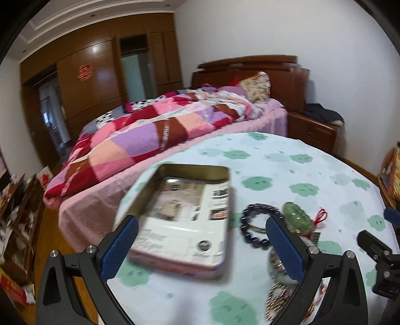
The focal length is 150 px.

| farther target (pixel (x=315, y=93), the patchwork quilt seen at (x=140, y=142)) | pixel (x=315, y=93) |
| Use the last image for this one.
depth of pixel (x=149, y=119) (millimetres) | 965 |
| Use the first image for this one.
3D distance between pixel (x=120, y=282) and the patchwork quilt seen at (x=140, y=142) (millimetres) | 698 |
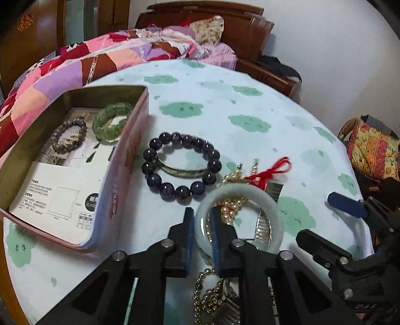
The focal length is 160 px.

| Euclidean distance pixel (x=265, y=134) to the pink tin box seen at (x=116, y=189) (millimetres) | 208 |
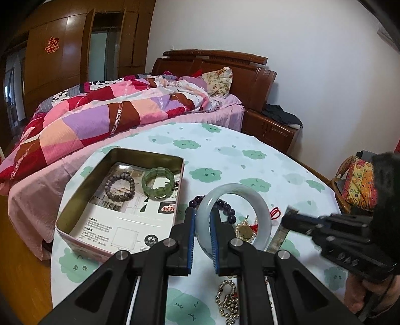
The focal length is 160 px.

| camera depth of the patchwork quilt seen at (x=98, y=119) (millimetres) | 631 |
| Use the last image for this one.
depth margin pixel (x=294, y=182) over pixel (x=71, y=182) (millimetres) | 97 |
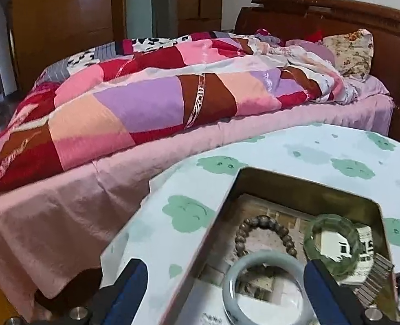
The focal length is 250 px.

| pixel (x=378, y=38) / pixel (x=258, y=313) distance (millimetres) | 1748 |
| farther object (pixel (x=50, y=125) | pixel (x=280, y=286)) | pixel (x=50, y=125) |
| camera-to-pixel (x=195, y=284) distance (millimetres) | 178 |
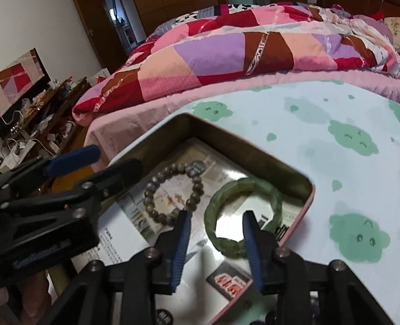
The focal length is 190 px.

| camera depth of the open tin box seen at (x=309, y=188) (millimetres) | 120 |
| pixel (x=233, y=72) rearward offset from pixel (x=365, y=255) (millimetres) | 499 |
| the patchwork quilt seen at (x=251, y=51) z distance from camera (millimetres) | 569 |
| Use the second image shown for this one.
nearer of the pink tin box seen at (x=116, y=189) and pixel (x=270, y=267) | pixel (x=270, y=267) |
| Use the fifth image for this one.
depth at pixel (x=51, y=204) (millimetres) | 78 |
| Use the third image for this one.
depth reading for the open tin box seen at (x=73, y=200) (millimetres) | 159 |
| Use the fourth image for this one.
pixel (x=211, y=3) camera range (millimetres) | 2890 |
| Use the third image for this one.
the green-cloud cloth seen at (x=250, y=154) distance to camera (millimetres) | 403 |
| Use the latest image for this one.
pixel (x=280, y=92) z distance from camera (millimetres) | 253 |
